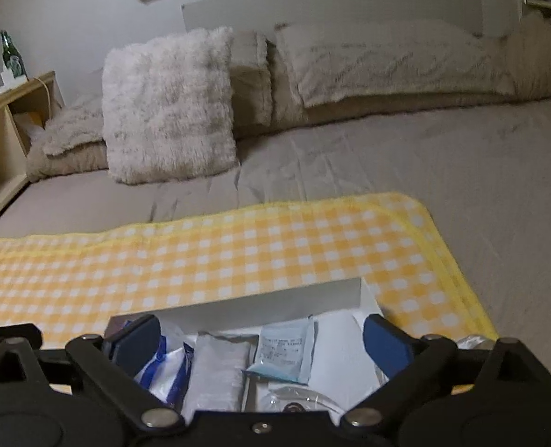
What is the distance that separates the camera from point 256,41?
1.002 meters

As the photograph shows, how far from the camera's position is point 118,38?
1.060 metres

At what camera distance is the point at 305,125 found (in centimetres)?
93.1

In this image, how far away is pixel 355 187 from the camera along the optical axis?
64.1cm

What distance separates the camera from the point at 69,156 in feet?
2.922

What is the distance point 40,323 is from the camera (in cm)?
45.6

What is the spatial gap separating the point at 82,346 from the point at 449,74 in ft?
3.471

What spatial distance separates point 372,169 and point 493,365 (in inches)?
25.62

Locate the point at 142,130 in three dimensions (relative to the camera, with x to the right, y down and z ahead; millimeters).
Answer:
(-314, -223, 761)

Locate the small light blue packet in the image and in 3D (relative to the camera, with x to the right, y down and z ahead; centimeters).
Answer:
(286,352), at (1.2, 14.2, 36.6)

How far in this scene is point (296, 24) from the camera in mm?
1047

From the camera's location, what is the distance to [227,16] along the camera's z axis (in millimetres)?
1060

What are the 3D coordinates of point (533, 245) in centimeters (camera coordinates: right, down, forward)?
(40.1, 3.1, 43.1)

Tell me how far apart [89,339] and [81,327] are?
1.484 ft

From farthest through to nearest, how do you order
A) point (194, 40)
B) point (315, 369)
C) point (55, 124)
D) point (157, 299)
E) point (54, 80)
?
1. point (54, 80)
2. point (55, 124)
3. point (194, 40)
4. point (157, 299)
5. point (315, 369)

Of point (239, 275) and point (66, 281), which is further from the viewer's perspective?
point (66, 281)

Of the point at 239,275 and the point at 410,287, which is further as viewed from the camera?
the point at 239,275

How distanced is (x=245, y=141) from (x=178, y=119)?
222 millimetres
